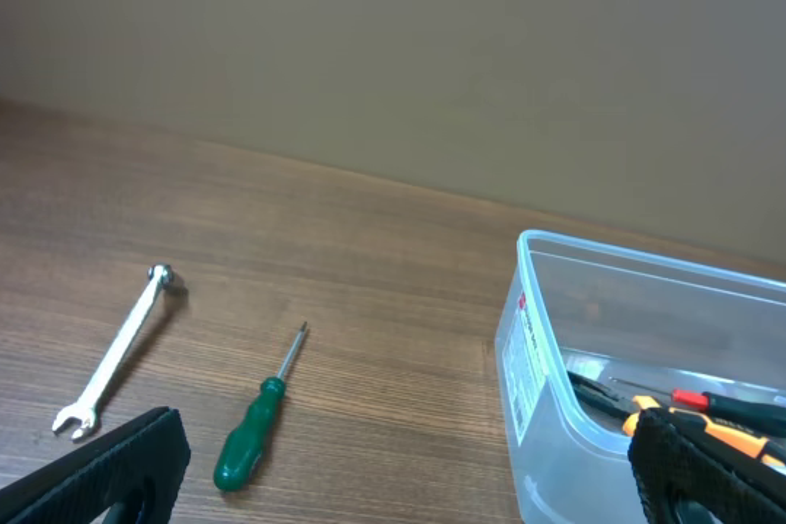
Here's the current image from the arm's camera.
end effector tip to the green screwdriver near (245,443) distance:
0.189 m
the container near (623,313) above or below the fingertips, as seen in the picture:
above
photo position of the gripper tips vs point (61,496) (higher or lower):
higher
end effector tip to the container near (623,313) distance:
0.321 m
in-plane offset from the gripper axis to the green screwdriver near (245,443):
left: 0.089 m, then down: 0.124 m
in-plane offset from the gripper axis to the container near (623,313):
right: 0.165 m, then down: 0.126 m
